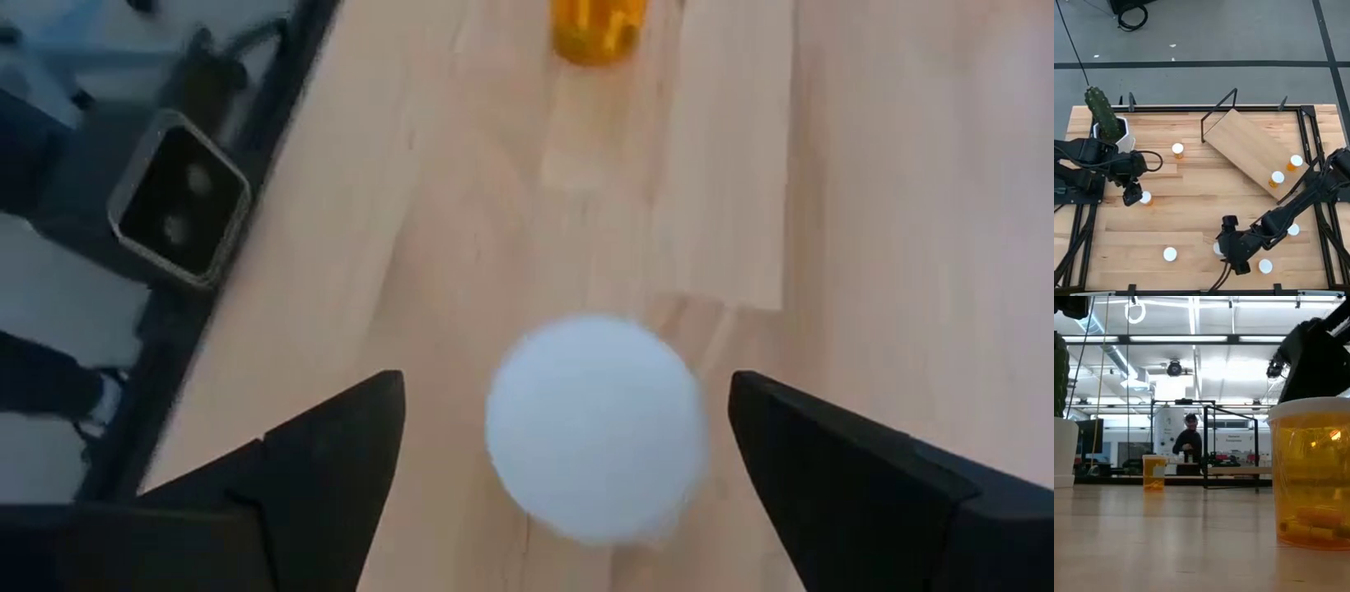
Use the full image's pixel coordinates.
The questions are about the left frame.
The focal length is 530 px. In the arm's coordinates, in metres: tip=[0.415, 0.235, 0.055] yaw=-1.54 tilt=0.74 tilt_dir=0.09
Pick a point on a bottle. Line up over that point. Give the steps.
Bottle: pixel (597, 423)
Going straight down, the gripper lands at: (573, 389)
Gap right in the image ≈ 0.005 m
Gap up in the image ≈ -0.007 m
Image right, in the arm's axes = (cos(yaw), sin(yaw)) = (cos(-1.54), sin(-1.54)) = (0.031, -1.000)
Image up, in the arm's axes = (-sin(yaw), cos(yaw)) = (1.000, 0.031)
Move = gap right · image right + gap up · image up = 0.005 · (0.031, -1.000) + (-0.007) · (1.000, 0.031) = (-0.007, -0.005) m
Target = tip + move = (0.415, 0.235) + (-0.007, -0.005) = (0.408, 0.230) m
Length of the move = √((-0.007)² + (-0.005)²) = 0.009 m
Already lined up (within 0.02 m)? 0.009 < 0.02, so yes
